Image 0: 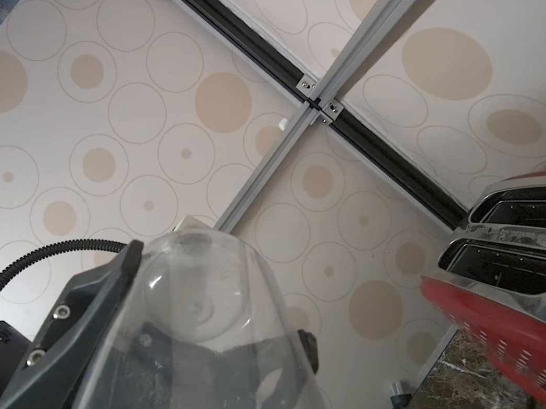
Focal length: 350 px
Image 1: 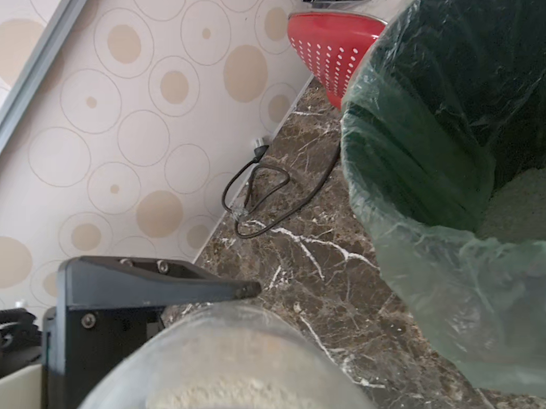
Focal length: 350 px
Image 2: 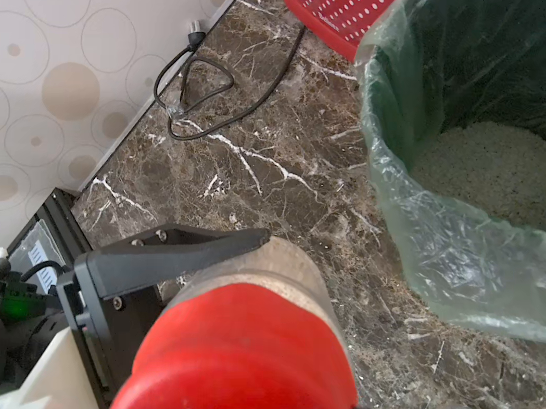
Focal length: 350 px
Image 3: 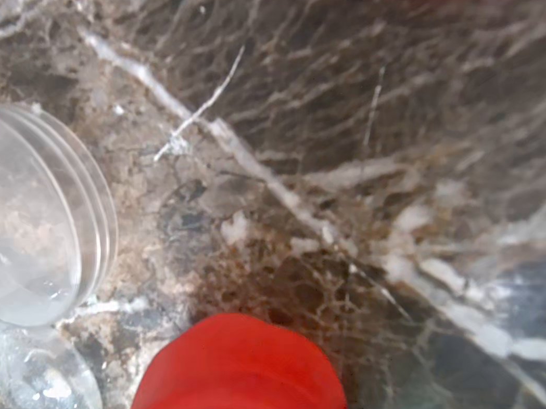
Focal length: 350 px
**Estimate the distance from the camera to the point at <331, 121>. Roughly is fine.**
3 in

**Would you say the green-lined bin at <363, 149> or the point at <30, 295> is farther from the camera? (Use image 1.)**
The point at <30, 295>

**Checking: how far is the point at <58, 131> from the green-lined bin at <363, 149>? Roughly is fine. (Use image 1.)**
22 in

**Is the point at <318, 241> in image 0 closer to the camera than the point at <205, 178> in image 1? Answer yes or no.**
Yes

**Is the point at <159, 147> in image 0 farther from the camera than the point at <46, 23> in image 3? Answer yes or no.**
Yes

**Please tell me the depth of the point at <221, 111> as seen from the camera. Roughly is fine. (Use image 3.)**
3 in

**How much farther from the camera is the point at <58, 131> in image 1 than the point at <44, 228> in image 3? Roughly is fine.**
19 in

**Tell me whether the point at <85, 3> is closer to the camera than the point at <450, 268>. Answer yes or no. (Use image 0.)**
No

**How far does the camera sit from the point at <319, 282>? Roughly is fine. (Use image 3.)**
4 in

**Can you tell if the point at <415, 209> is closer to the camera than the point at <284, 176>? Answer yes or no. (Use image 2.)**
Yes

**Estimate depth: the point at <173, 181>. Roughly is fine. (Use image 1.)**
29 in

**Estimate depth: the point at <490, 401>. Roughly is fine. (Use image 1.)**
13 in

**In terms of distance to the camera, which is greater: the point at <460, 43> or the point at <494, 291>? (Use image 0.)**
The point at <460, 43>

